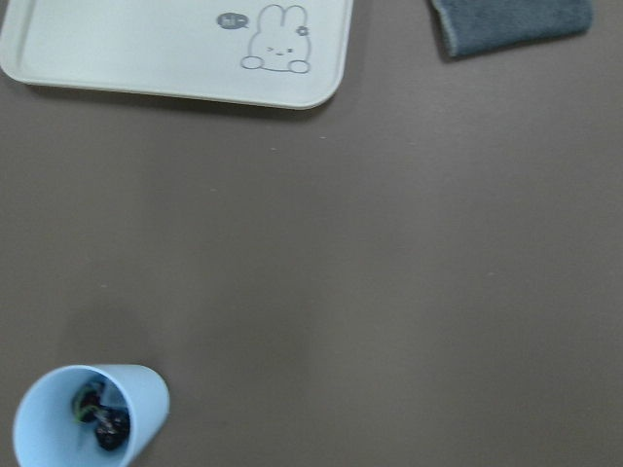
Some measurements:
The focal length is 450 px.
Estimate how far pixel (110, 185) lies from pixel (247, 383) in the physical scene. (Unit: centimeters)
20.2 cm
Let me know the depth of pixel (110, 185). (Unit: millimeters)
383 mm
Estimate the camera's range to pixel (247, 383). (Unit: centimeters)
35.1 cm
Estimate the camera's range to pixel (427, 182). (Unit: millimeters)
364 mm
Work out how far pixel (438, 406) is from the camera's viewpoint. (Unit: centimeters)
33.9 cm
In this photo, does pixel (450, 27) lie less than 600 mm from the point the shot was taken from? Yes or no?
Yes
